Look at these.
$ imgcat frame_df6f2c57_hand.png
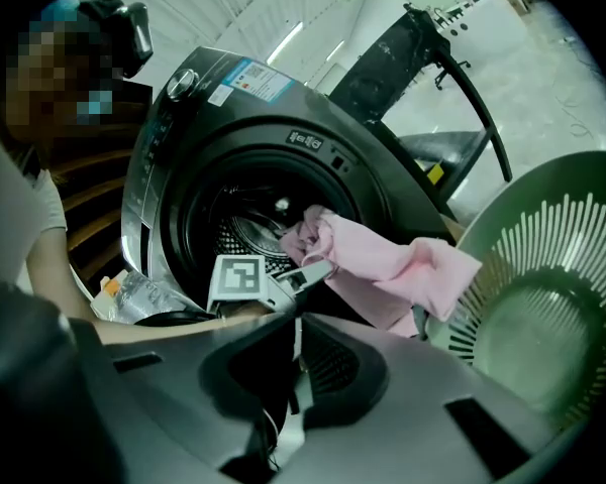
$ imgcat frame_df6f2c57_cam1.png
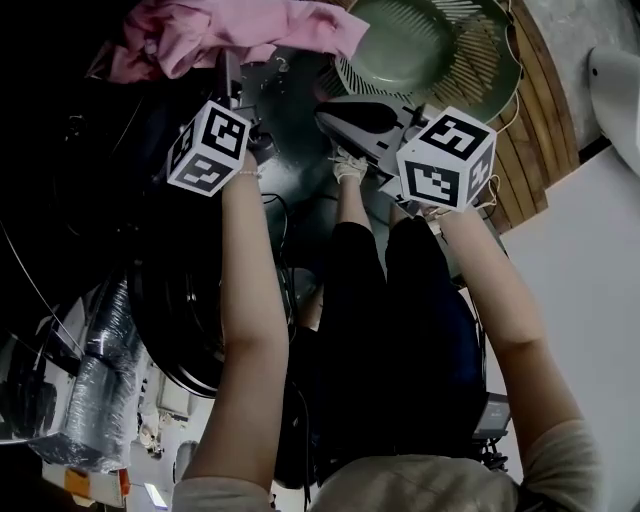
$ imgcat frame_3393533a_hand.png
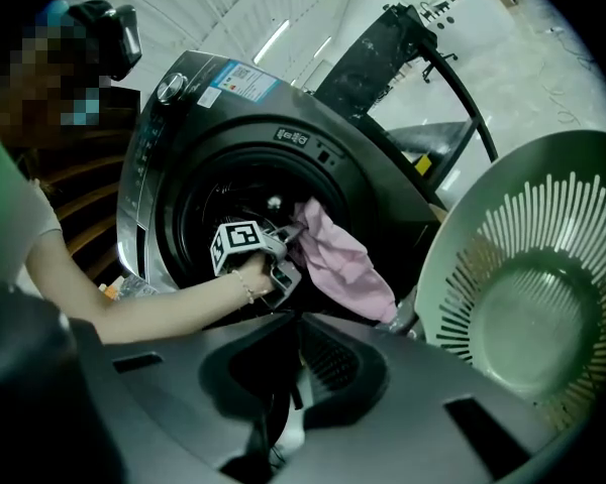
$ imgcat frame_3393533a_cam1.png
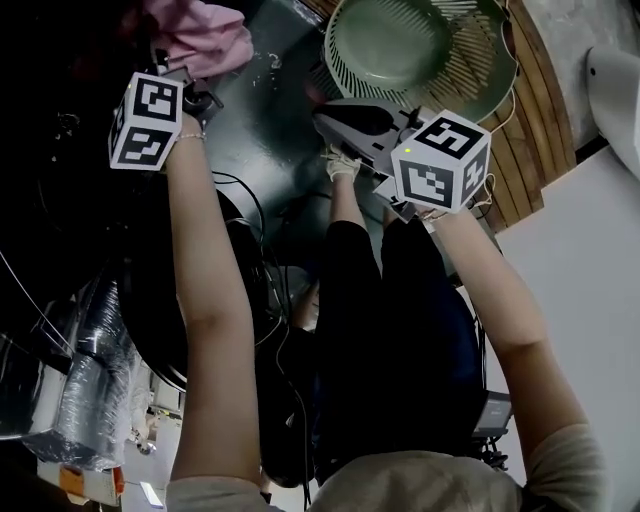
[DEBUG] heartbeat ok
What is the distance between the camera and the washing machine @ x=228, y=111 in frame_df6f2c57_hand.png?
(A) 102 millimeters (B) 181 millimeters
(B)

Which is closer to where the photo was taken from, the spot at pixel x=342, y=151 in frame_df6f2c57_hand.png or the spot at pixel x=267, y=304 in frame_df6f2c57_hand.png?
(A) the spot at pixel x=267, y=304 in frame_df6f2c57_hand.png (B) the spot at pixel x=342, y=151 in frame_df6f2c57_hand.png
(A)

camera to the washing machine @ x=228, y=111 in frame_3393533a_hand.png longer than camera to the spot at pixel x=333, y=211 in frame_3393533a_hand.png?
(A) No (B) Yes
(A)

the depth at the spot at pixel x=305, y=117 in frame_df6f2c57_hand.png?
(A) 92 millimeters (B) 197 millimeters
(B)

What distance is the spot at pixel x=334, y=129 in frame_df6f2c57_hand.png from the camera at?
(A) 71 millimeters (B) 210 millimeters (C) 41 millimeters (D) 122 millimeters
(B)

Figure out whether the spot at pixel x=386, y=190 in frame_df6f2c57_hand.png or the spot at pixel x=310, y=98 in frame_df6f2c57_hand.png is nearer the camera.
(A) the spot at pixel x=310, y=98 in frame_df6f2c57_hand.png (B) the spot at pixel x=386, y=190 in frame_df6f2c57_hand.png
(A)

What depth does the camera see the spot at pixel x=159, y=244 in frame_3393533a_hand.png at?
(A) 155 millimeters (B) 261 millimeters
(B)

